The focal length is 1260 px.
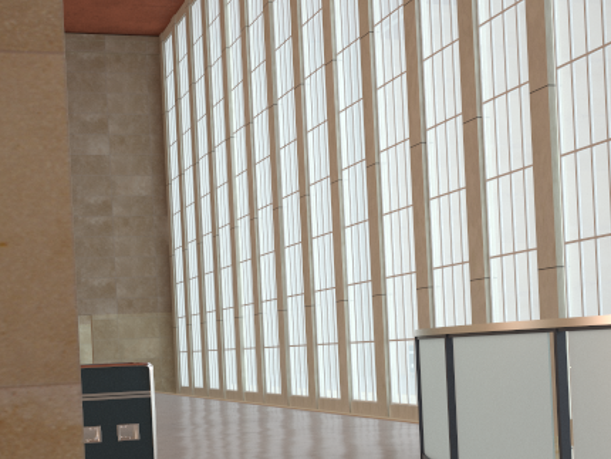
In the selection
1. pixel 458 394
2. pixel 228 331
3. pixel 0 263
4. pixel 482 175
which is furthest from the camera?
pixel 228 331

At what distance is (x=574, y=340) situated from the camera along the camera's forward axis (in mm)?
11143

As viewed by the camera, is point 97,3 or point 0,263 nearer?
point 0,263

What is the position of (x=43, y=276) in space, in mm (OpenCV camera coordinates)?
(-1623, 298, 7908)

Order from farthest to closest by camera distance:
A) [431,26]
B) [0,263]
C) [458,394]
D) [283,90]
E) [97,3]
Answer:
[97,3]
[283,90]
[431,26]
[458,394]
[0,263]

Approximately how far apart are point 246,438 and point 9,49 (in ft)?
51.8

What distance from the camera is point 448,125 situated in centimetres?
2944

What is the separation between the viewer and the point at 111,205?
62312mm

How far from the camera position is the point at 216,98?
52.5 meters

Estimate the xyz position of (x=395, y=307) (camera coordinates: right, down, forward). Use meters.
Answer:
(2.37, 2.05, 32.85)

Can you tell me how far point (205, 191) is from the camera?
181ft

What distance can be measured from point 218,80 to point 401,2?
20.8 m

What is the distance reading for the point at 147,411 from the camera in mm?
14125

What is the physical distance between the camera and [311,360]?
39783mm

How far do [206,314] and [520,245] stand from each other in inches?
1221

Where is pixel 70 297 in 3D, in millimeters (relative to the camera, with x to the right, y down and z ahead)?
(-1466, 432, 7940)

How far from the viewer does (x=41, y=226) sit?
7.94m

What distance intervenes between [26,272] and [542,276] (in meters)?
17.9

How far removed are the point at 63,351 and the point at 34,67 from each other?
177 centimetres

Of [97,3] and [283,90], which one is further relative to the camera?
[97,3]

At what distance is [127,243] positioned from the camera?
62.3 m

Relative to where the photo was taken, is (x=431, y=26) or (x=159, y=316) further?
(x=159, y=316)

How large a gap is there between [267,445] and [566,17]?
9886mm
